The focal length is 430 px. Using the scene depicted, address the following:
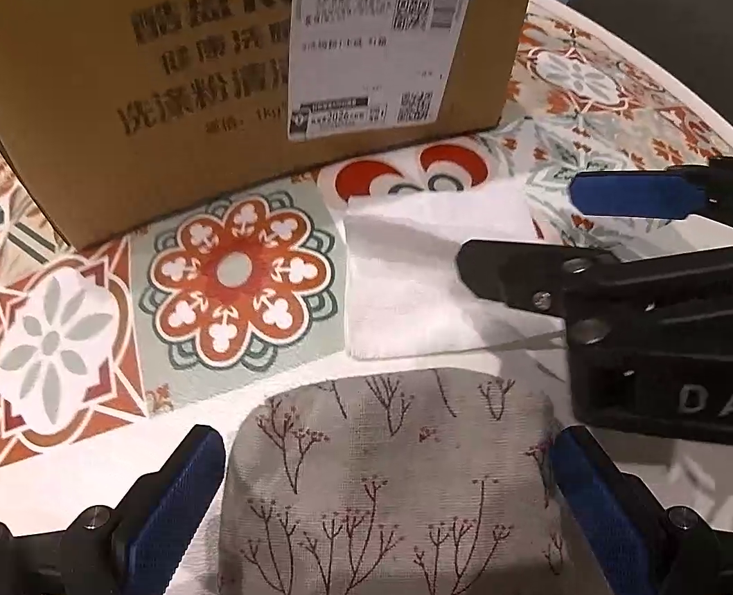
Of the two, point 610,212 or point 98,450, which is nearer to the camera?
point 98,450

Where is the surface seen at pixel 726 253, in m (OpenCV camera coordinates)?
(0.073, -0.010, 0.064)

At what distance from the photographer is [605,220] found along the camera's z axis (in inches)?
7.19

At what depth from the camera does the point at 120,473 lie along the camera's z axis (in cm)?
11.9

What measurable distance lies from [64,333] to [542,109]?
288 millimetres

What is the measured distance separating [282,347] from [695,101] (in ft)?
1.31

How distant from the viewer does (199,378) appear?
13.9 cm

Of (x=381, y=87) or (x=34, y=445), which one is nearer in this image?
(x=34, y=445)

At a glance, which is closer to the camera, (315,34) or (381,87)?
(315,34)

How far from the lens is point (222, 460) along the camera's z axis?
110 millimetres

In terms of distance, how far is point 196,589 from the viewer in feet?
0.33

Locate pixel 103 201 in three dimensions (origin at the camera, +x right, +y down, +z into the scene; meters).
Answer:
(-0.113, -0.042, 0.155)

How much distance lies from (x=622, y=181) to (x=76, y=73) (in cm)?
20.3

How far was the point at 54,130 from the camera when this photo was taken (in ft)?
0.39

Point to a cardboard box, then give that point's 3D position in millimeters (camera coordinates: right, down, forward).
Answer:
(151, 82), at (-77, -77, 124)

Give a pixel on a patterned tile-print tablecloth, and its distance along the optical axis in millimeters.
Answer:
[48, 340], 147 millimeters

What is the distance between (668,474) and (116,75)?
0.24m

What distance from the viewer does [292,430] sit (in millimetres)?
105

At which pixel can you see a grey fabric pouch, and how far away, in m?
(393, 497), 0.101 m

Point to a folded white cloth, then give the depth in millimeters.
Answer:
(422, 272), 152 millimeters

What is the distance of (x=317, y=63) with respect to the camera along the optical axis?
0.15 metres
